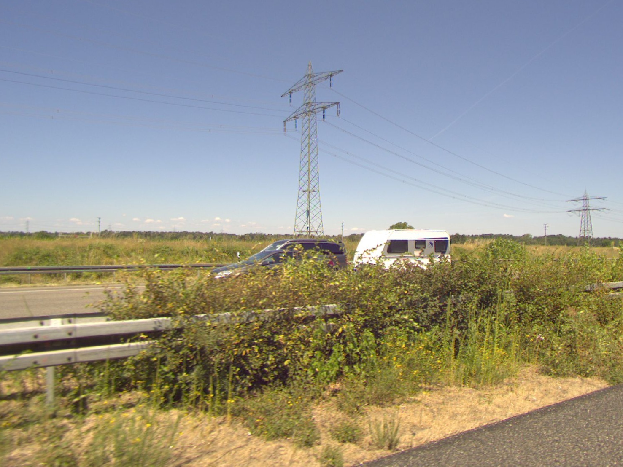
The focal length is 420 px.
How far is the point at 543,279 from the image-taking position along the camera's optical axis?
6123 mm

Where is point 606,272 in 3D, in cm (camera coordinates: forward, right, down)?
(771, 560, 72)

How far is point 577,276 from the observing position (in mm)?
6390

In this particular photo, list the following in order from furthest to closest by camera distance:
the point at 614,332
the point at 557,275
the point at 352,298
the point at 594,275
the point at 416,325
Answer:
1. the point at 594,275
2. the point at 557,275
3. the point at 614,332
4. the point at 416,325
5. the point at 352,298

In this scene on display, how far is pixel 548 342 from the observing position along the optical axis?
19.0ft

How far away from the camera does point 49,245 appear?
2211 centimetres

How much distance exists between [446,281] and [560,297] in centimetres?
206

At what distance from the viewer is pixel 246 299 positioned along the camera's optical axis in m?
4.21

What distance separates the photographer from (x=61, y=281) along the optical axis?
18587 millimetres

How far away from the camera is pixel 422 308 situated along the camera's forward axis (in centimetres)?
512

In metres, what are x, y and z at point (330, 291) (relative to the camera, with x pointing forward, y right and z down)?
(4.93, 0.23, 0.66)

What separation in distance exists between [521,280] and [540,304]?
1.93 ft

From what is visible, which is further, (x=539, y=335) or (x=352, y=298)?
(x=539, y=335)

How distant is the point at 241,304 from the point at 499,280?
350 cm

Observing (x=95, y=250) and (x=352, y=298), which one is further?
(x=95, y=250)

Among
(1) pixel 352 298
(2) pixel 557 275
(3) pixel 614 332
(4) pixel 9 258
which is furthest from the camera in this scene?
(4) pixel 9 258

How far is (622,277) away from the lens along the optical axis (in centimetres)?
719

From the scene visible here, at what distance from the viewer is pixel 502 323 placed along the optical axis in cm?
513

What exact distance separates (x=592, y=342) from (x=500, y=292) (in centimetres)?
196

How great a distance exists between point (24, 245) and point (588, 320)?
24833 millimetres

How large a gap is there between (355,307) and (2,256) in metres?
22.7

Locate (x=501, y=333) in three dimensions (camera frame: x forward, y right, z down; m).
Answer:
(5.07, 2.36, 1.18)

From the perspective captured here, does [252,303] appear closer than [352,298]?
Yes
